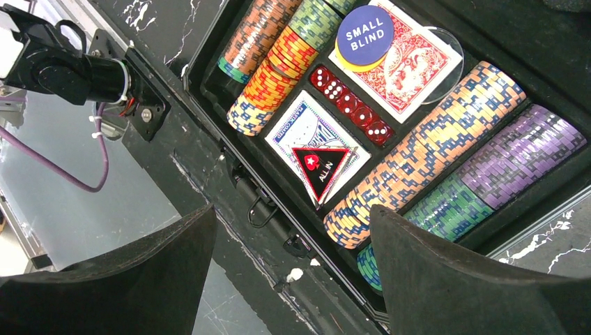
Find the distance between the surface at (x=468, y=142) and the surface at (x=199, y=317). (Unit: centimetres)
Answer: The distance of the surface at (x=468, y=142) from the surface at (x=199, y=317) is about 41.0 cm.
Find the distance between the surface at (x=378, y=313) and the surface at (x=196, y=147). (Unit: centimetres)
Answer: The distance of the surface at (x=378, y=313) from the surface at (x=196, y=147) is about 29.4 cm.
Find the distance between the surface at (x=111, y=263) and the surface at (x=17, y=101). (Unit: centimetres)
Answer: The distance of the surface at (x=111, y=263) from the surface at (x=17, y=101) is about 78.9 cm.
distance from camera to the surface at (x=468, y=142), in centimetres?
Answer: Measured from the camera, the surface at (x=468, y=142) is 21.6 cm away.
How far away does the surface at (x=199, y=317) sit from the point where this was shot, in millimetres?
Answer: The z-distance from the camera to the surface at (x=199, y=317) is 431 mm.
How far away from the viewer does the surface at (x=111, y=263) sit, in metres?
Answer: Along the camera's viewing axis, the surface at (x=111, y=263) is 0.075 m out.
